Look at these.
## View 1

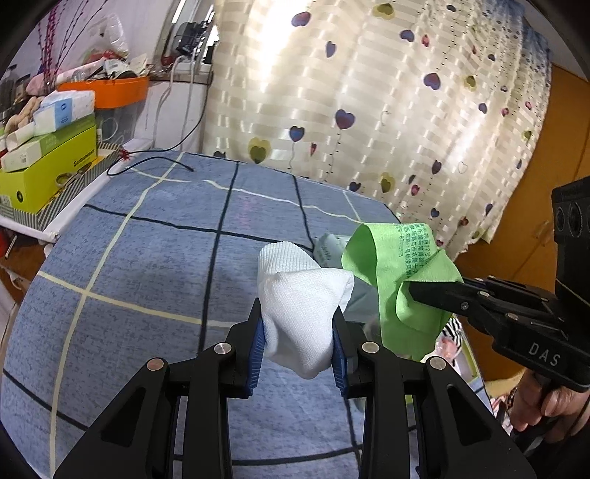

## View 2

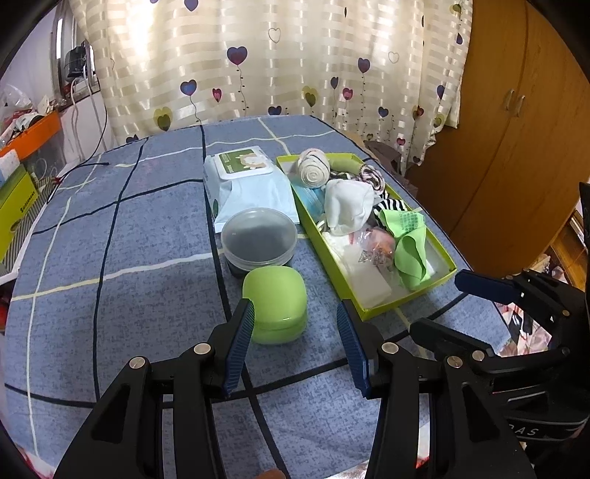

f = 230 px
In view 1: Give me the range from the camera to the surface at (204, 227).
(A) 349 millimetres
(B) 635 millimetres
(A)
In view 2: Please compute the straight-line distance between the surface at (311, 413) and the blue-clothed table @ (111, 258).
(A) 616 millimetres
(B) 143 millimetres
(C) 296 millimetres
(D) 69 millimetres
(C)
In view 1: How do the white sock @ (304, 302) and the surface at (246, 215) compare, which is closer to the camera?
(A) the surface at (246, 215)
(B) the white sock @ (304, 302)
(B)
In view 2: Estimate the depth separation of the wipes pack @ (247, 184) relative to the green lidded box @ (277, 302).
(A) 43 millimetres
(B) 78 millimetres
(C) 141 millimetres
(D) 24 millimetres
(B)
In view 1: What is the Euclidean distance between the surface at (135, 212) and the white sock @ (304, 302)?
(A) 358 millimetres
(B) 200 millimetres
(A)
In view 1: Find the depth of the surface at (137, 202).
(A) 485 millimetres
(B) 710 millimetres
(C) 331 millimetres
(C)
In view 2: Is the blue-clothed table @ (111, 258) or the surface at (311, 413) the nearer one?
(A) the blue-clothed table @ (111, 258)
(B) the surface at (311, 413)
(B)
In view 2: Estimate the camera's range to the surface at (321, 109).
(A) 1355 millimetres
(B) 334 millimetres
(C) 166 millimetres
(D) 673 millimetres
(D)
